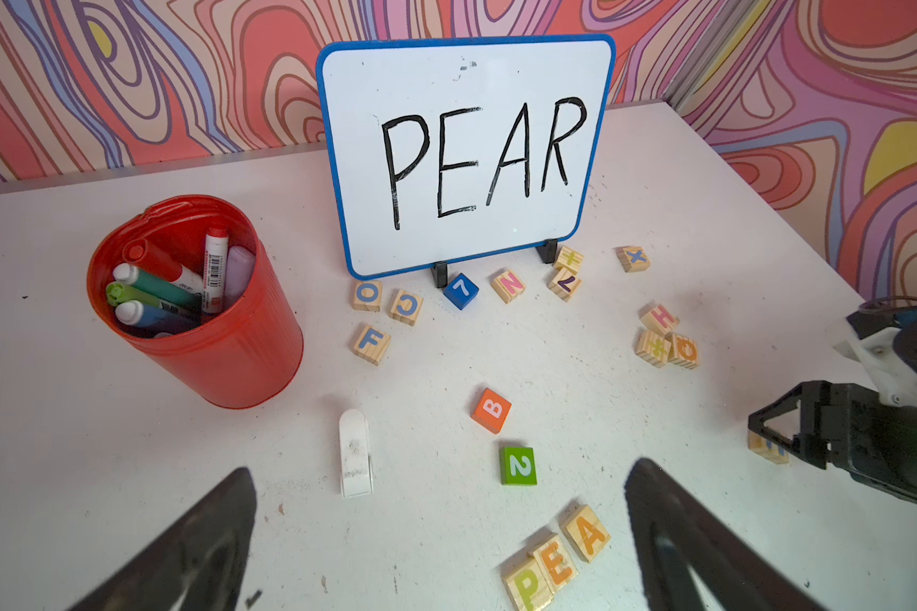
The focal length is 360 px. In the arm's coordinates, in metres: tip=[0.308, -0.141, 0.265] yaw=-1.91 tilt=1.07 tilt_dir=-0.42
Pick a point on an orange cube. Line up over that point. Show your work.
Orange cube: pixel (494, 406)
Going straight down, the gripper lands at: (381, 527)
Offset right in the image ≈ 0.104 m
Offset up in the image ≈ 0.095 m
Image right, in the arm's axes = (cos(yaw), sin(yaw)) = (cos(-1.91), sin(-1.91)) = (-0.333, -0.943)
Image up, in the arm's axes = (-sin(yaw), cos(yaw)) = (0.943, -0.333)
Move = offset right × image right + offset up × image up = 0.104 × (-0.333, -0.943) + 0.095 × (0.943, -0.333) = (0.055, -0.130) m
Goal = tip + move = (0.308, -0.141) + (0.055, -0.130) = (0.363, -0.271) m
Length of the move = √(0.055² + (-0.130)²) = 0.141 m
Lined up before the move (within 0.02 m)? 0.141 ≥ 0.02, so no
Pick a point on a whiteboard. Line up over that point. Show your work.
Whiteboard: pixel (451, 188)
Going straight down, the gripper lands at: (381, 527)
Offset right in the image ≈ 0.050 m
Offset up in the image ≈ 0.285 m
Image right, in the arm's axes = (cos(yaw), sin(yaw)) = (cos(-1.91), sin(-1.91)) = (-0.333, -0.943)
Image up, in the arm's axes = (-sin(yaw), cos(yaw)) = (0.943, -0.333)
Move = offset right × image right + offset up × image up = 0.050 × (-0.333, -0.943) + 0.285 × (0.943, -0.333) = (0.252, -0.142) m
Goal = tip + move = (0.308, -0.141) + (0.252, -0.142) = (0.560, -0.283) m
Length of the move = √(0.252² + (-0.142)²) = 0.289 m
Lined up before the move (within 0.02 m)? 0.289 ≥ 0.02, so no
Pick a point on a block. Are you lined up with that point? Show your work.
Block: pixel (585, 530)
Going straight down, the gripper lands at: (381, 527)
Offset right in the image ≈ 0.180 m
Offset up in the image ≈ -0.002 m
Image right, in the arm's axes = (cos(yaw), sin(yaw)) = (cos(-1.91), sin(-1.91)) = (-0.333, -0.943)
Image up, in the arm's axes = (-sin(yaw), cos(yaw)) = (0.943, -0.333)
Move = offset right × image right + offset up × image up = 0.180 × (-0.333, -0.943) + (-0.002) × (0.943, -0.333) = (-0.062, -0.169) m
Goal = tip + move = (0.308, -0.141) + (-0.062, -0.169) = (0.246, -0.310) m
Length of the move = √((-0.062)² + (-0.169)²) = 0.180 m
Lined up (within 0.02 m)? 0.180 ≥ 0.02, so no
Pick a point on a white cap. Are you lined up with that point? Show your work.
White cap: pixel (130, 309)
Going straight down, the gripper lands at: (381, 527)
Offset right in the image ≈ -0.175 m
Offset up in the image ≈ 0.106 m
Image right, in the arm's axes = (cos(yaw), sin(yaw)) = (cos(-1.91), sin(-1.91)) = (-0.333, -0.943)
Image up, in the arm's axes = (-sin(yaw), cos(yaw)) = (0.943, -0.333)
Move = offset right × image right + offset up × image up = -0.175 × (-0.333, -0.943) + 0.106 × (0.943, -0.333) = (0.158, 0.130) m
Goal = tip + move = (0.308, -0.141) + (0.158, 0.130) = (0.466, -0.011) m
Length of the move = √(0.158² + 0.130²) = 0.205 m
Lined up (within 0.02 m)? 0.205 ≥ 0.02, so no
